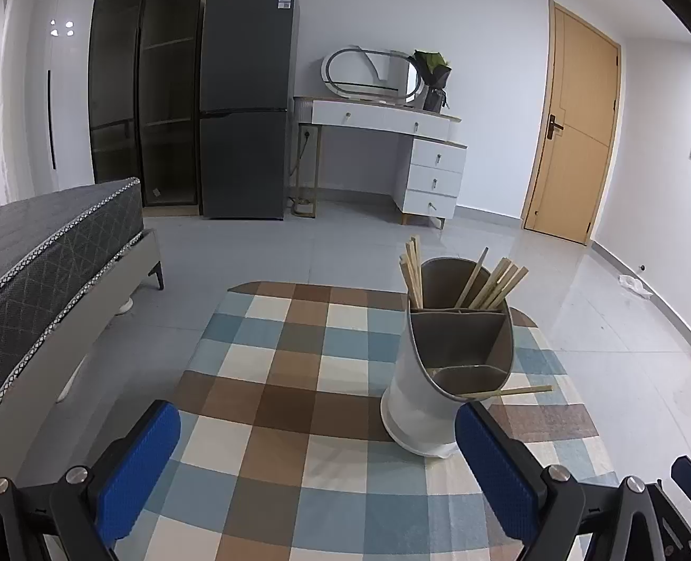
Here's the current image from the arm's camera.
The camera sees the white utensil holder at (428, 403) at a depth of 262 millimeters.
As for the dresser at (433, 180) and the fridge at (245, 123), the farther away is the dresser.
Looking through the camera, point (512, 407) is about 370 millimeters away.
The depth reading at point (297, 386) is 372 millimeters.
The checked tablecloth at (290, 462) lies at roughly 281 millimeters from the camera.
